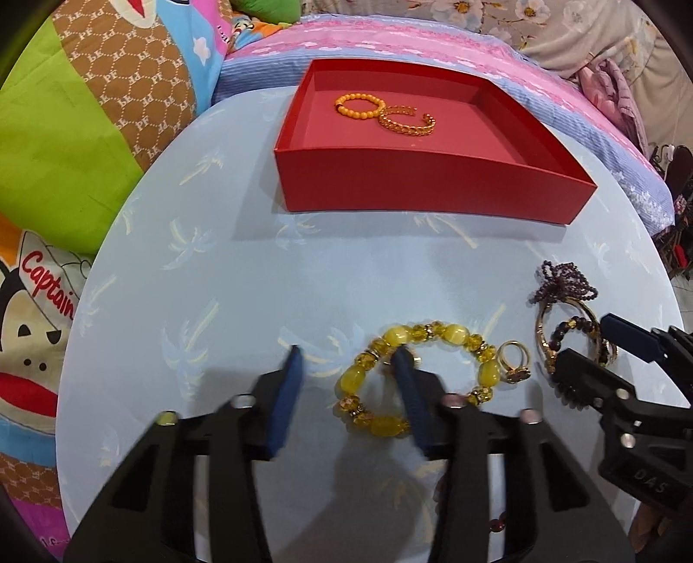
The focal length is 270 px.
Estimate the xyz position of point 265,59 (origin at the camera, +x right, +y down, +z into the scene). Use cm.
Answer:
(-13.0, -35.9, 30.3)

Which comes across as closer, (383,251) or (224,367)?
(224,367)

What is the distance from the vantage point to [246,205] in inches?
6.85

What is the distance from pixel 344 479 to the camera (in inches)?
3.77

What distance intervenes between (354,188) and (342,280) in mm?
55

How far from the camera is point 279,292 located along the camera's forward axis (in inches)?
5.55

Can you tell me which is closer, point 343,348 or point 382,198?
point 343,348

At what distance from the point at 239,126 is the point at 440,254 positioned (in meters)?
0.246

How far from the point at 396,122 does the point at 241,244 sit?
182mm

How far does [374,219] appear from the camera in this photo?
0.166 meters

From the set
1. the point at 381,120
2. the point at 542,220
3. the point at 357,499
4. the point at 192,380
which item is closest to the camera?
the point at 357,499

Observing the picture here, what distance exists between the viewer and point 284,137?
142 mm

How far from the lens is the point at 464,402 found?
0.072 meters

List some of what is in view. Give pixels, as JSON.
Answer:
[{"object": "small gold ring", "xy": [515, 361]}, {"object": "yellow bead bracelet", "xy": [398, 335]}]

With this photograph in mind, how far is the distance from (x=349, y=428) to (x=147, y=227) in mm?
202

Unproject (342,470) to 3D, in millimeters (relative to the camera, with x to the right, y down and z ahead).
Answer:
(-2, 85, 98)

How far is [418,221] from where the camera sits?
167 millimetres

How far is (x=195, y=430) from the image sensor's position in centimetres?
6.3
